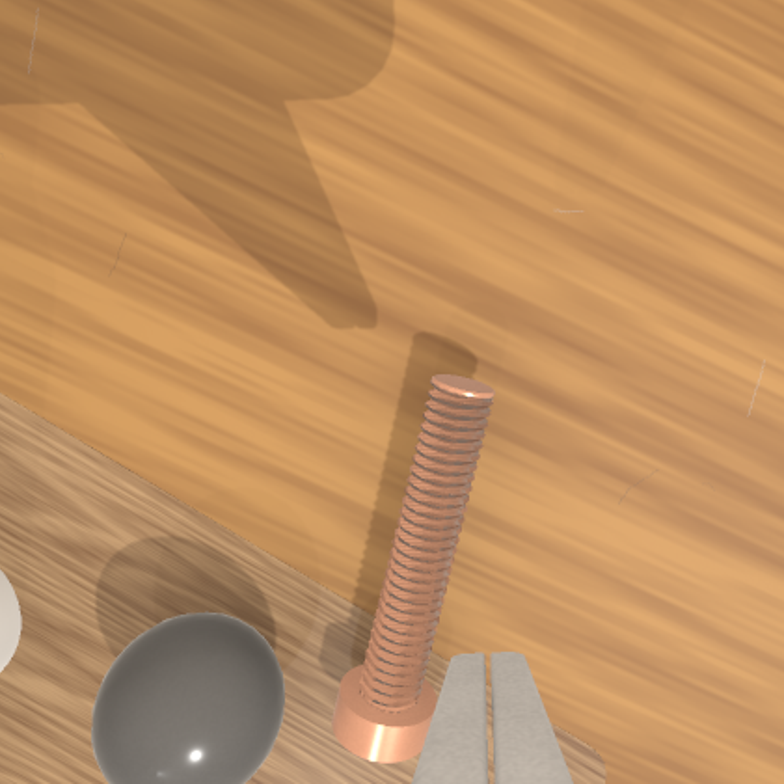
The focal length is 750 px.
Prompt: Robot, is the ball under 4 cm from your finger tips? (yes/no)
Response: no

Prompt: Forward distance along the gripper's pointing direction, fingertips to the bolt? Use centimetres.
Response: Along the tool axis, the bolt sits beyond the tool tip by 6.3 cm.

Prompt: Determine if the end effector, advanced 20 cm along its pointing direction, would still be short of point (717, 494). (yes/no)
Response: no

Prompt: To get my fingers lined up with the bolt, which way and how far do I move sideways? Use centimetres.
Response: To line the gripper up with the bolt, it needs to move 1.6 cm left.

